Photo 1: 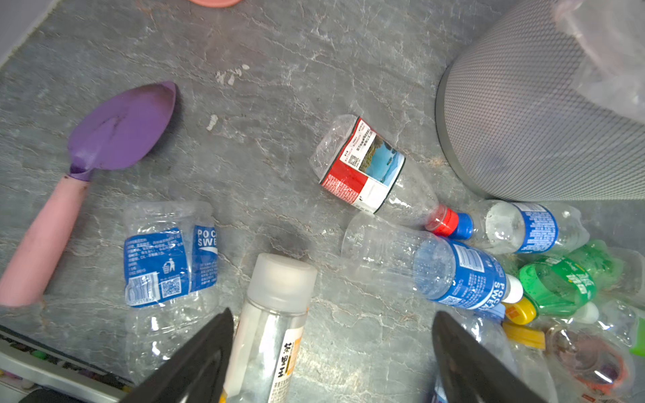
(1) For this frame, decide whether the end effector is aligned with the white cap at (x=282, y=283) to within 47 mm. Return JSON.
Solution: {"value": false}
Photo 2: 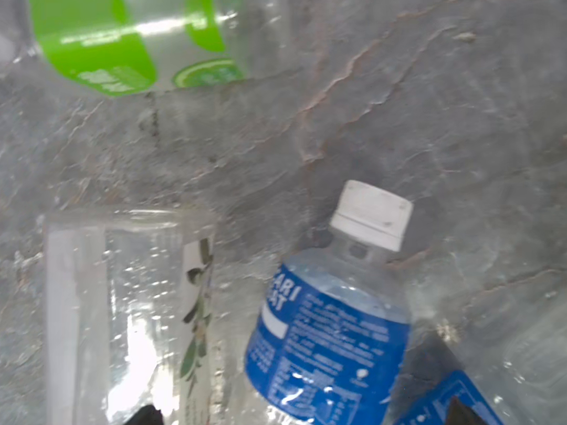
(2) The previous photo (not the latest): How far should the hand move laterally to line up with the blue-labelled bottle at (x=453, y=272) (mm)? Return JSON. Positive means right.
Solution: {"right_mm": 125}
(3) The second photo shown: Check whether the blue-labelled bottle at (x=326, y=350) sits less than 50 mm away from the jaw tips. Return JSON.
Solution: {"value": true}
